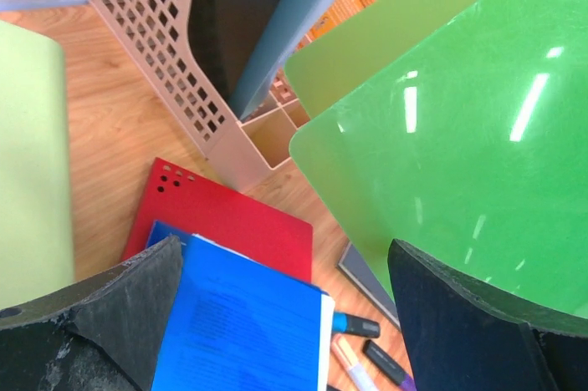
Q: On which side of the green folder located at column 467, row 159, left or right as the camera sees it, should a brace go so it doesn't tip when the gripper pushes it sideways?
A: Right
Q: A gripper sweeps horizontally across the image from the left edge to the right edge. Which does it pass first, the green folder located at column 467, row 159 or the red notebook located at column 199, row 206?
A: The red notebook
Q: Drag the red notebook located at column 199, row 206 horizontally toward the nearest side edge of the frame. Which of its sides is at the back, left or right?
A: Right
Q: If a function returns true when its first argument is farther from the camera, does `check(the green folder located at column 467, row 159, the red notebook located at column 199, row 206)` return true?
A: No
